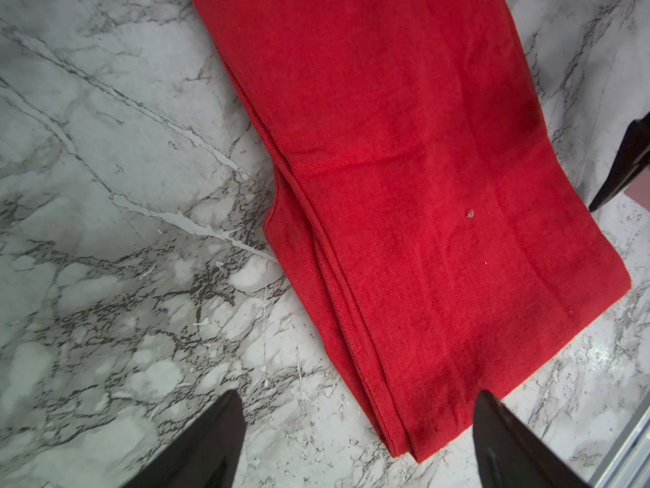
Tell me the sideways distance I'd have to cover to line up with the red cloth at (x=451, y=263). Give it in cm. Reply in plain English.
The left/right gap between the gripper fingers and the red cloth at (x=451, y=263) measures 8.1 centimeters right.

How far forward is the red cloth at (x=451, y=263), measured from the fingertips along where the gripper points (cm)? Reply in plain English.
The approach-axis offset between the TCP and the red cloth at (x=451, y=263) is 13.2 centimeters.

